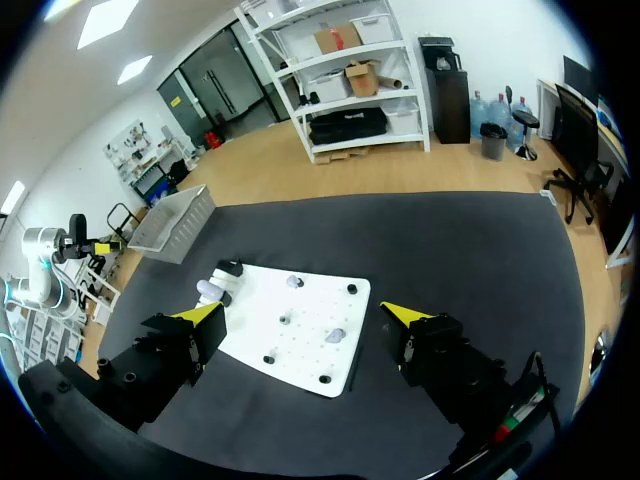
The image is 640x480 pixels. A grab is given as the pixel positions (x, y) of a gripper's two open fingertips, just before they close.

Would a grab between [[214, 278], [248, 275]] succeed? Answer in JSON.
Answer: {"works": false, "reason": "slips"}

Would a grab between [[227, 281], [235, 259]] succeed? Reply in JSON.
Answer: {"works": true}

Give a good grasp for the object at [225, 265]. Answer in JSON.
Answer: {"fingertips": [[216, 272], [250, 268]]}

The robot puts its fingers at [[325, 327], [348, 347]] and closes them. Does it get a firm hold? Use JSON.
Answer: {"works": true}

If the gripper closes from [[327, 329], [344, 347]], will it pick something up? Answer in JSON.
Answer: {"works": true}

